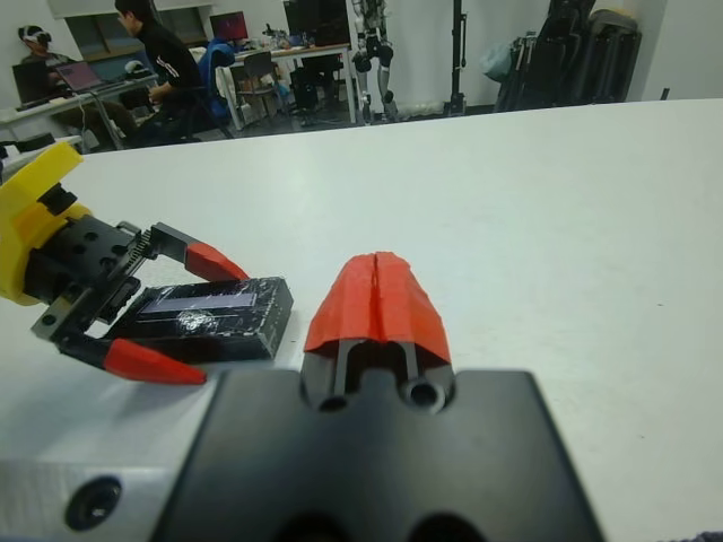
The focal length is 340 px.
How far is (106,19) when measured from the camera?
3143 mm

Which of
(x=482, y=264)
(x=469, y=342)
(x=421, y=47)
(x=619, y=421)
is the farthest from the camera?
(x=421, y=47)

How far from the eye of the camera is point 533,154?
1.442 ft

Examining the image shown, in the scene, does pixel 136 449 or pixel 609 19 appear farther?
pixel 609 19

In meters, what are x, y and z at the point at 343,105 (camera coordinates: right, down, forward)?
(-0.287, -1.889, 3.401)

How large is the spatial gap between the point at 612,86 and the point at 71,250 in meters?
2.91

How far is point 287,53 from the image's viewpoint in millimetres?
2873

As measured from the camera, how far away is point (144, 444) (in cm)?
18.3

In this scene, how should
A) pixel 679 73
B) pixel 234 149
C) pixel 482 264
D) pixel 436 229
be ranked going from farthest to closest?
pixel 679 73 > pixel 234 149 > pixel 436 229 > pixel 482 264

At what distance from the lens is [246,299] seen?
0.755 feet

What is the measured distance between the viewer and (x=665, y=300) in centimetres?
22.3

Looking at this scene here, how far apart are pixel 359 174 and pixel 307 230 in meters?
0.15

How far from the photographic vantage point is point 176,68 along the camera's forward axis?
2.26m

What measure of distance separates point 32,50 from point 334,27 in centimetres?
251.6

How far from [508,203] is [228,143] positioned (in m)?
0.54

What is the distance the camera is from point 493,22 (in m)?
2.68

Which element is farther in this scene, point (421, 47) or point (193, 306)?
point (421, 47)

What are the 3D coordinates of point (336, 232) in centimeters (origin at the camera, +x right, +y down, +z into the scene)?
(-3.7, -6.1, 34.1)

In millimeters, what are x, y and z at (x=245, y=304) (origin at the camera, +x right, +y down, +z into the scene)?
(-85, 8, 227)

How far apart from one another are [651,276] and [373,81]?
125.80 inches

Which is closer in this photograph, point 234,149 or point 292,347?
point 292,347

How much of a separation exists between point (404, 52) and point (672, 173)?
3.21 metres

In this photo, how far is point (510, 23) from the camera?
2.65 m
